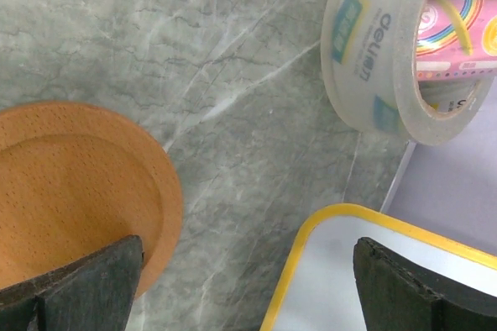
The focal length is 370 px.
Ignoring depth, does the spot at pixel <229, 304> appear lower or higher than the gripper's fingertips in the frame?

lower

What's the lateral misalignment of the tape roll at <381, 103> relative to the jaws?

right by 6.6 cm

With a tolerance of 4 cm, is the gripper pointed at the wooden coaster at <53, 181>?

no

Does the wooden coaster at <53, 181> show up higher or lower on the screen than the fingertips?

higher

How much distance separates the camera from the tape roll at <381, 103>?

18.3 cm

